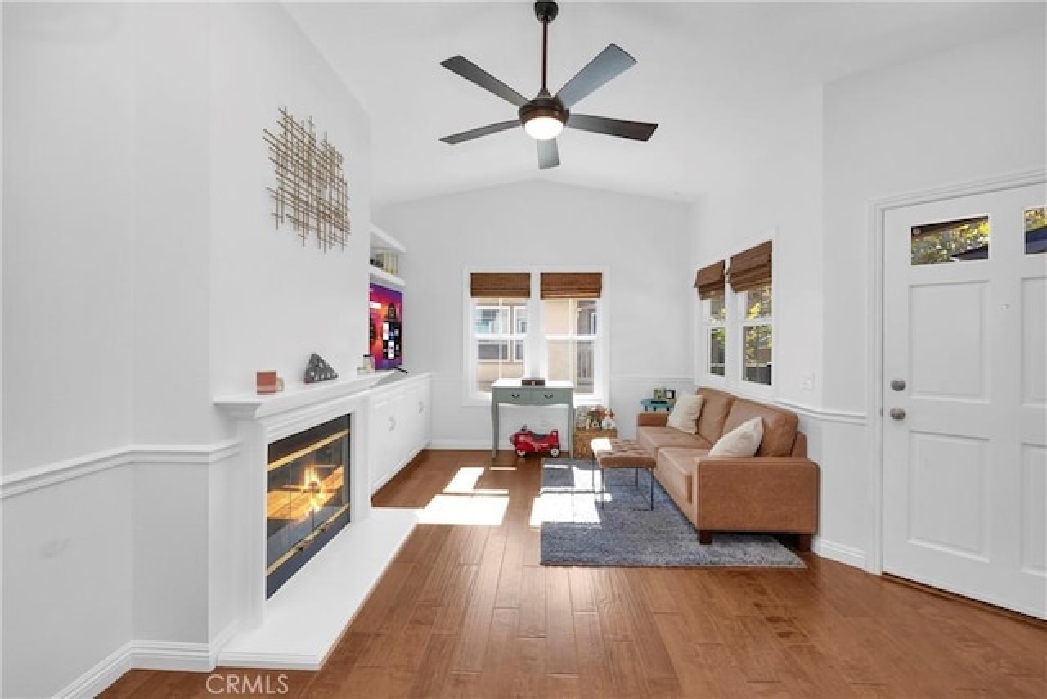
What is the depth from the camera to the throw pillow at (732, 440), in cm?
318.0
